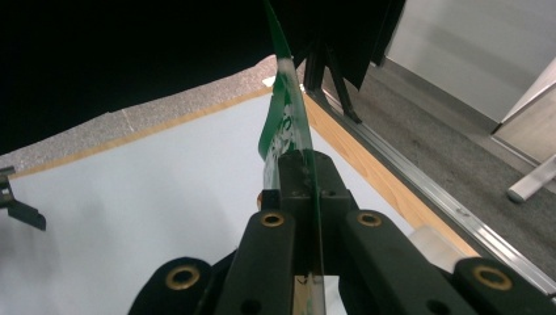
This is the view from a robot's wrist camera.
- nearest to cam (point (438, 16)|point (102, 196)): Point (102, 196)
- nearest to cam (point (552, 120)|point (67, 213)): Point (67, 213)
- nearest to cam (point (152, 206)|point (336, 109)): Point (152, 206)
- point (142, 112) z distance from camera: 155 centimeters
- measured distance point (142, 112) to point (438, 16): 161 centimeters
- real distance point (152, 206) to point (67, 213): 11 centimeters
